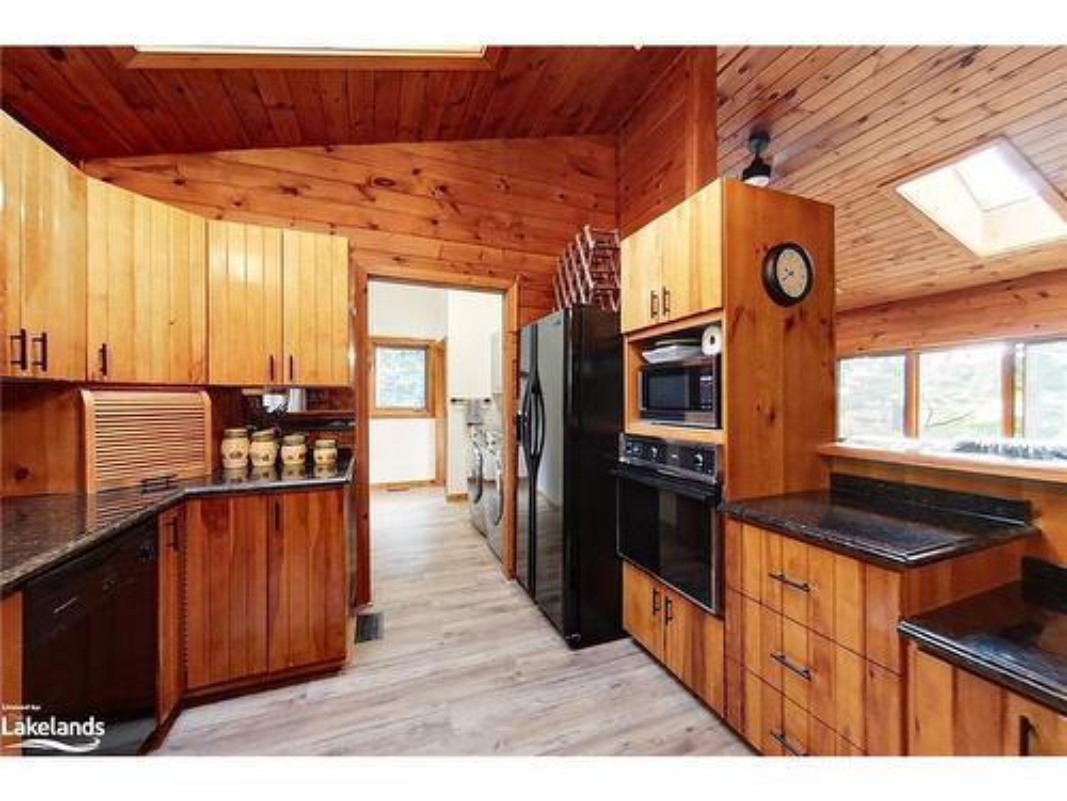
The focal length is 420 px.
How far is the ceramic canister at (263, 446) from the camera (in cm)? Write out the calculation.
Endpoints: (262, 429), (262, 468)
Physical span ≈ 20.0 cm
Span in pixels = 468 - 429 = 39 px
Distance from the camera = focal length * physical span / span in pixels = 420 * 20.0 / 39 = 215.4 cm
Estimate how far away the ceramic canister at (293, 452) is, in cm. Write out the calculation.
Endpoints: (294, 433), (294, 467)
Physical span ≈ 18.0 cm
Span in pixels = 467 - 433 = 34 px
Distance from the camera = focal length * physical span / span in pixels = 420 * 18.0 / 34 = 222.4 cm
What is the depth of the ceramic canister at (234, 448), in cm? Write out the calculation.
Endpoints: (234, 428), (234, 470)
Physical span ≈ 21.0 cm
Span in pixels = 470 - 428 = 42 px
Distance from the camera = focal length * physical span / span in pixels = 420 * 21.0 / 42 = 210.0 cm
